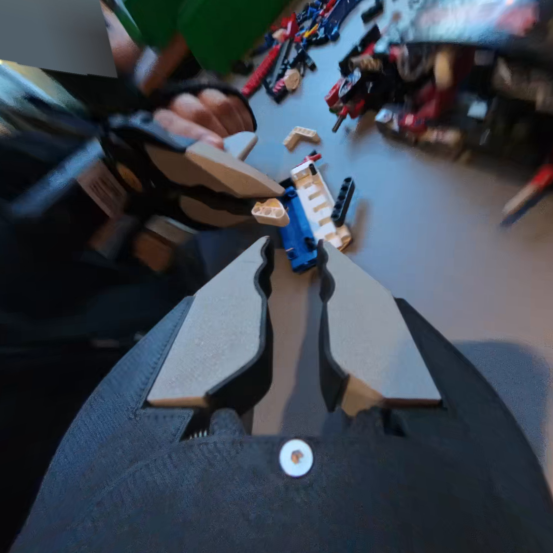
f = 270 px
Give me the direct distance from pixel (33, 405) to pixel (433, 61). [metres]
0.353 m.
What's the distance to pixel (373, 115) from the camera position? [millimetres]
225 mm.
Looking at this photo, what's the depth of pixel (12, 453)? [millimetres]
196 mm.
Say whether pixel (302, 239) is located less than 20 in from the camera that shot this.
Yes.
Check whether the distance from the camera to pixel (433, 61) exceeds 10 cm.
Yes.
